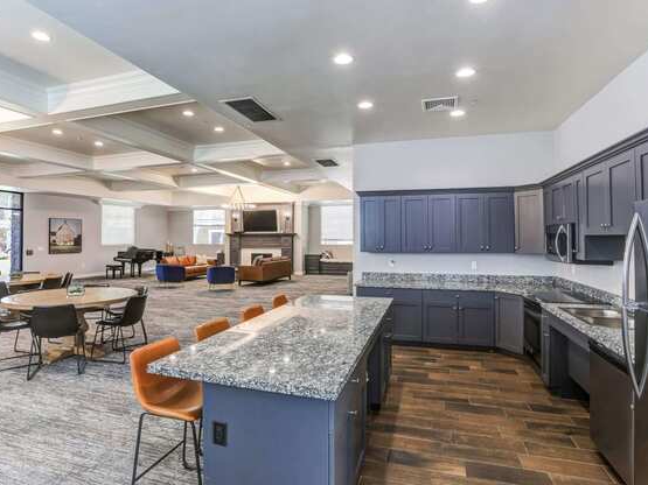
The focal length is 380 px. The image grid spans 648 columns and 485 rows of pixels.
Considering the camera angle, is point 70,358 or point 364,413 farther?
point 70,358

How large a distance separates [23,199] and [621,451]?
568 inches

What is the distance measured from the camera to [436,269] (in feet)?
18.4

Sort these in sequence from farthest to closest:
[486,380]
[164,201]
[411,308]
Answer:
[164,201] > [411,308] > [486,380]

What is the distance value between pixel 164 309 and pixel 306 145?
4.64 meters

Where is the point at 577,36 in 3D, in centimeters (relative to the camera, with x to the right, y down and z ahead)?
(181, -147, 272)

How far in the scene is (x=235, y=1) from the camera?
2.29 meters

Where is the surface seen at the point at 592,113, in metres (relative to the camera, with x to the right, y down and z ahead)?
(2.78, -1.33, 3.94)

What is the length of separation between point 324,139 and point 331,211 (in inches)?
394

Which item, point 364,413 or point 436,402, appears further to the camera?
point 436,402

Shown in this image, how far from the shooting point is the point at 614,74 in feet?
11.0

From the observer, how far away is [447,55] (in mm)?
2986

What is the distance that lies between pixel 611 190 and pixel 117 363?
5.36 m

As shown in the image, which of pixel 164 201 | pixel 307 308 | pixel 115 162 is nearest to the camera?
pixel 307 308

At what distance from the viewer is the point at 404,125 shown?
4823 mm

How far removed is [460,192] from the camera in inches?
206

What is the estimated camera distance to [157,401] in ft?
7.06

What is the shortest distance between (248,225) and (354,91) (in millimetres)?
12045

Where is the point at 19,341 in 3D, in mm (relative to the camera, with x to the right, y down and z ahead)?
(-4395, 1422, 5320)

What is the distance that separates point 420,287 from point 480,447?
99.8 inches

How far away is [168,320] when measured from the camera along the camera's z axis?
6.79 meters

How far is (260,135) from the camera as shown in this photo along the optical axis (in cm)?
528

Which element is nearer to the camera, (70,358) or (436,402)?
(436,402)
